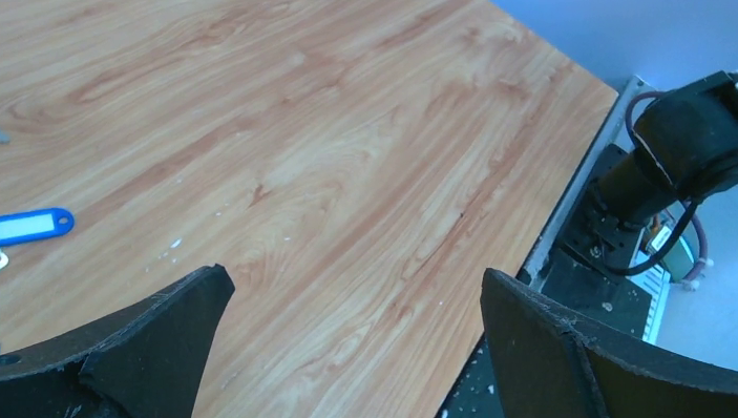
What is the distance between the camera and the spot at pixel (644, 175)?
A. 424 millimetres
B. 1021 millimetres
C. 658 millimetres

A. 424 millimetres

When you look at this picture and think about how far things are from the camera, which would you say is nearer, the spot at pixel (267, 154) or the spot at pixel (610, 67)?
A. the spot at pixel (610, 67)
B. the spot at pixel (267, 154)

B. the spot at pixel (267, 154)

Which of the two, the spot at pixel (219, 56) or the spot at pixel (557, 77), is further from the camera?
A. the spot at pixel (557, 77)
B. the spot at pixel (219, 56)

A. the spot at pixel (557, 77)

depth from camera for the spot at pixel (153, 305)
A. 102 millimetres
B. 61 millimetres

A. 102 millimetres

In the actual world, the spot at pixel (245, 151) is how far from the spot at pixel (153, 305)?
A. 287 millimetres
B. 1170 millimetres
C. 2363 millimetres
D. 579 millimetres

A. 287 millimetres

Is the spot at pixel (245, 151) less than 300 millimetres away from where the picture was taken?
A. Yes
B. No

B. No

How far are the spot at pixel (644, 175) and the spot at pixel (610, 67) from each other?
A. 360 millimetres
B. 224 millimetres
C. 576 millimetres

A. 360 millimetres

